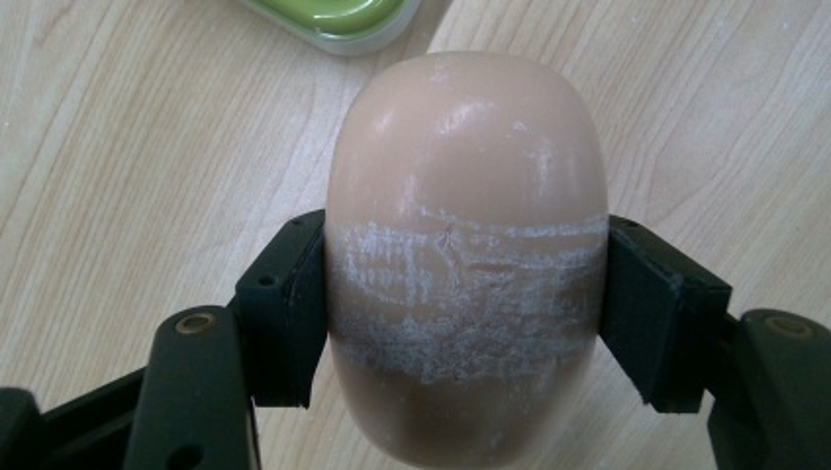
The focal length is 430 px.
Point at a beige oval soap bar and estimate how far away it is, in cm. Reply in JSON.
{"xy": [469, 218], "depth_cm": 6.5}
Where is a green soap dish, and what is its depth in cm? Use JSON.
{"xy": [349, 26], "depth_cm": 11.2}
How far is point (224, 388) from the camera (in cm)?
5.3
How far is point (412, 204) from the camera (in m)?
0.065
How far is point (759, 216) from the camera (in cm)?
14.9
